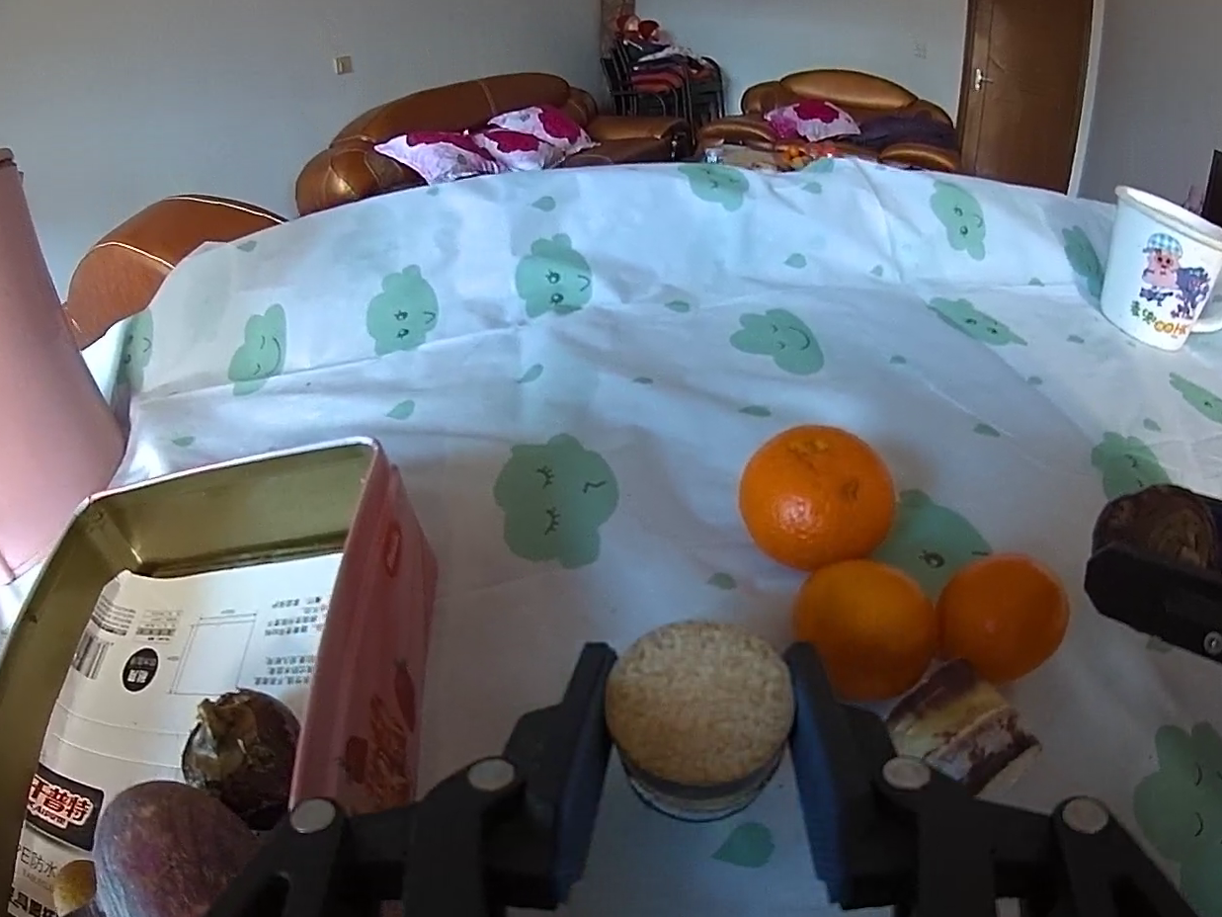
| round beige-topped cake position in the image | (x=699, y=703) |
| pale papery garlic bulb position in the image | Not in this picture. |
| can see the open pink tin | Yes. |
